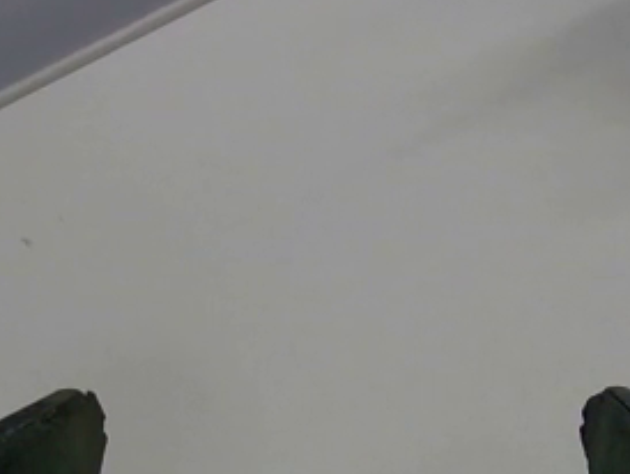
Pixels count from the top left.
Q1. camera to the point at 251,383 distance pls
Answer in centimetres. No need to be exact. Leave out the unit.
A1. 34

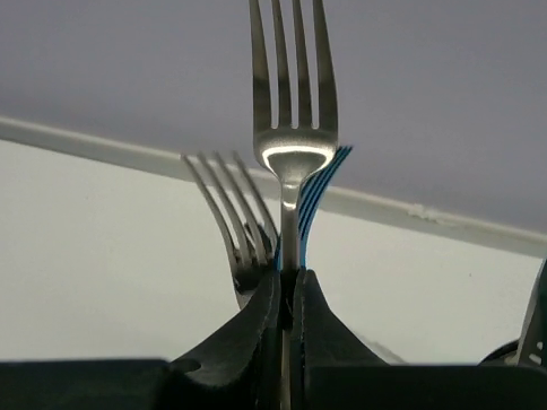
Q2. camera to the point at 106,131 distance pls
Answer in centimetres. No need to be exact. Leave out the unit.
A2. 50

